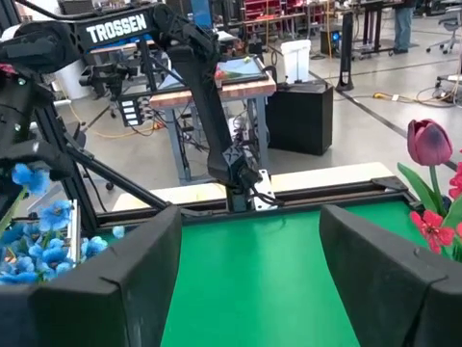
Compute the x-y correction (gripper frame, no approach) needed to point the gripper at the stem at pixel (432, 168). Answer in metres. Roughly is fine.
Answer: Right 0.19 m, down 0.04 m
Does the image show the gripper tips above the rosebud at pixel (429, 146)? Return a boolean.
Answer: False
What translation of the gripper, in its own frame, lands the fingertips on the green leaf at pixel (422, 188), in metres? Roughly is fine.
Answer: Right 0.20 m, down 0.07 m, forward 0.19 m
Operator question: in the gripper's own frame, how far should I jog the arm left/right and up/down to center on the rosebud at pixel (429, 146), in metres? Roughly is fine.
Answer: Right 0.18 m, down 0.02 m
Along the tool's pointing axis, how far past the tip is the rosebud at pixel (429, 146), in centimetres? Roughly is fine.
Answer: 17 cm
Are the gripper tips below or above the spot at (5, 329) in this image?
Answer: Above
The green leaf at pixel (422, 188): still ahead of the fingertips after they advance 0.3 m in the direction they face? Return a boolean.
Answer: False
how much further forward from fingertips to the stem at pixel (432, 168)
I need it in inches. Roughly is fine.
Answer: 7 in
